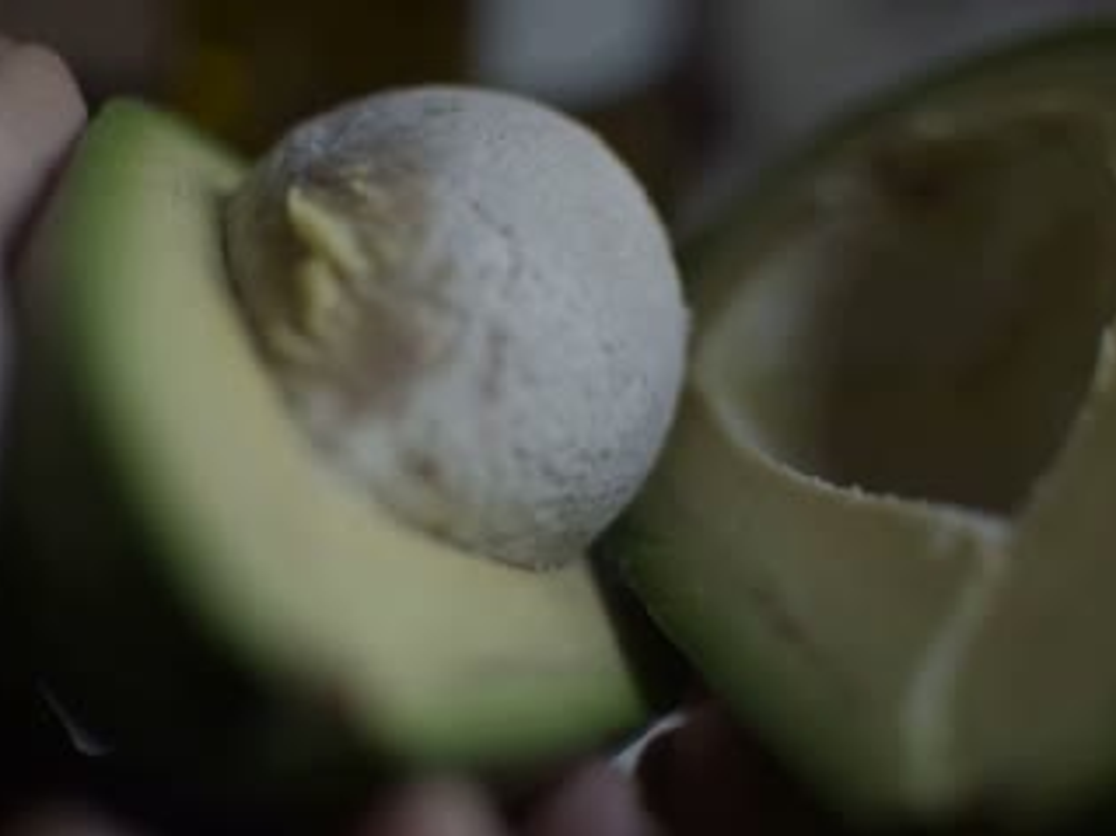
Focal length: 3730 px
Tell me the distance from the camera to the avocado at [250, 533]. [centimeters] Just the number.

32.8

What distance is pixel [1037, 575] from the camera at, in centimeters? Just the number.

35.8

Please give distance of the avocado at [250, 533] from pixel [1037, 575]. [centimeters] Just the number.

8.0

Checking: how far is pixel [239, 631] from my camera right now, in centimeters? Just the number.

32.4

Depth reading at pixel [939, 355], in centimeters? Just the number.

43.5

